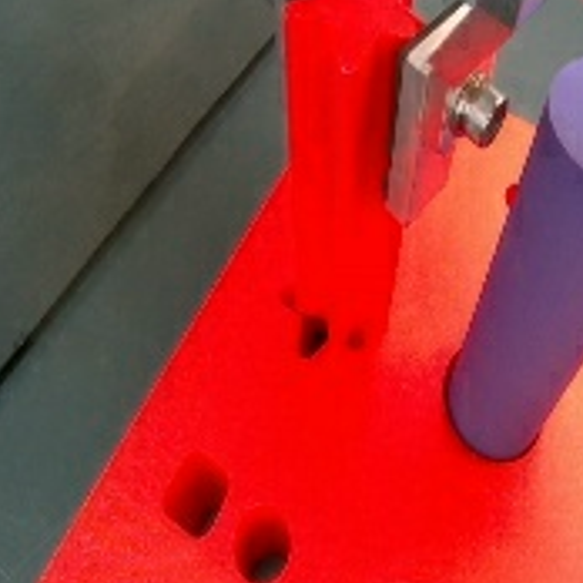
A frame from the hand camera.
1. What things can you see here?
A red board with holes and a red post, a purple cylinder, a metal bracket with a bolt, and a dark grey surface.
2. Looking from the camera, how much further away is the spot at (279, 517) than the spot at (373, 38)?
~6.1cm
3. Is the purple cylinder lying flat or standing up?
Standing up
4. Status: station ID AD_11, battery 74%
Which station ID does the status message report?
AD_11
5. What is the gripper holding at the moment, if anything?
Can't tell; no gripper is clearly visible
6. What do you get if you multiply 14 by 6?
84
